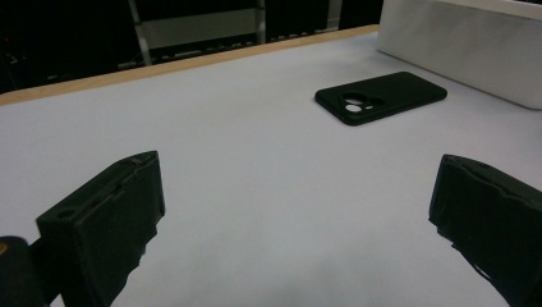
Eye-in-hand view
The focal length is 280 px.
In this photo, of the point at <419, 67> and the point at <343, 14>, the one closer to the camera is the point at <419, 67>.
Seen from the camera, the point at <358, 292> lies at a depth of 164 mm.
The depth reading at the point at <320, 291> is 165 mm.
